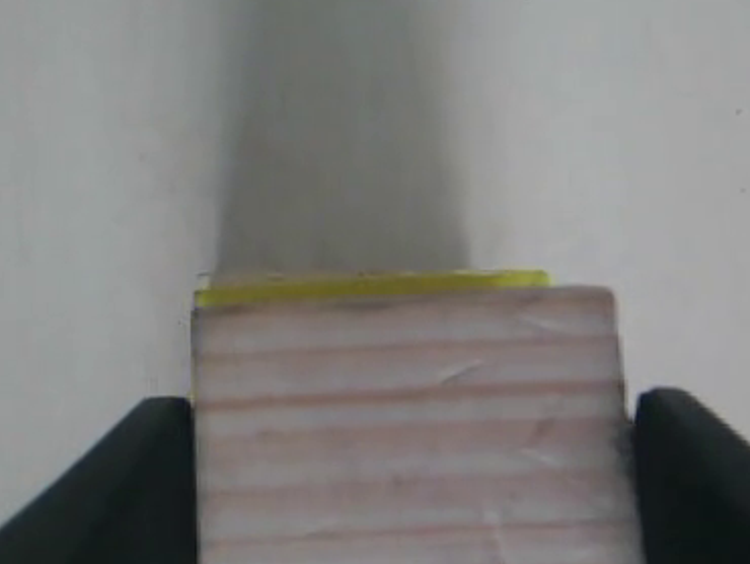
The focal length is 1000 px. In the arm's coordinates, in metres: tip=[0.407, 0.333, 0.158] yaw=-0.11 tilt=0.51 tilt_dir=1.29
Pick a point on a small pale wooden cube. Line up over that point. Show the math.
Small pale wooden cube: at (420, 528)
Going straight down, the gripper lands at: (415, 469)
Gap right in the image ≈ 0.000 m
Gap up in the image ≈ -0.005 m
Image right, in the arm's axes = (cos(yaw), sin(yaw)) = (cos(-0.11), sin(-0.11)) = (0.994, -0.110)
Image up, in the arm's axes = (-sin(yaw), cos(yaw)) = (0.110, 0.994)
Move = gap right × image right + gap up × image up = 0.000 × (0.994, -0.110) + (-0.005) × (0.110, 0.994) = (-0.001, -0.005) m
New position = tip + move = (0.407, 0.333) + (-0.001, -0.005) = (0.406, 0.328) m
Length of the move = √((-0.001)² + (-0.005)²) = 0.005 m
Already lined up (within 0.02 m)? 0.005 < 0.02, so yes
